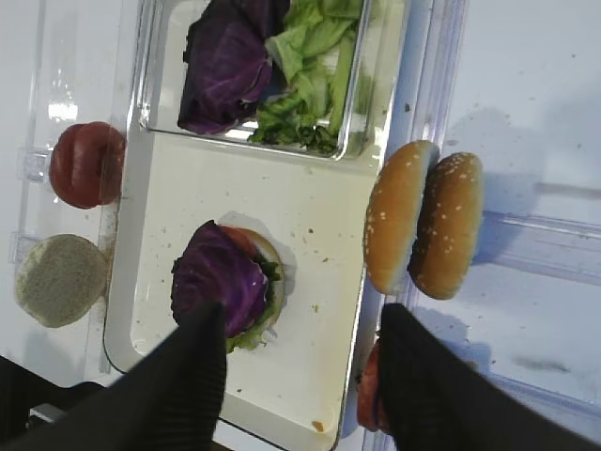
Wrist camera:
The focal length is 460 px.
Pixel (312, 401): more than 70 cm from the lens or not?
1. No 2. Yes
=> 1.
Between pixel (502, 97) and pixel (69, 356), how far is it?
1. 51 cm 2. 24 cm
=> 1.
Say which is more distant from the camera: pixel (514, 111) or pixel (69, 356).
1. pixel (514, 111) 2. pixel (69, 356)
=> 2.
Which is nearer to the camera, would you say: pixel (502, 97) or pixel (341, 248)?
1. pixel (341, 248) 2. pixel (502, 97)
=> 2.
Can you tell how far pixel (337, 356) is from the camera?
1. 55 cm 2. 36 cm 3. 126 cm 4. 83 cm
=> 2.
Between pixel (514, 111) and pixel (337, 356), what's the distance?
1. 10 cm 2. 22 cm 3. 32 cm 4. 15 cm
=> 2.
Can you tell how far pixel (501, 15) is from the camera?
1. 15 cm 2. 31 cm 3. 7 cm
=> 2.
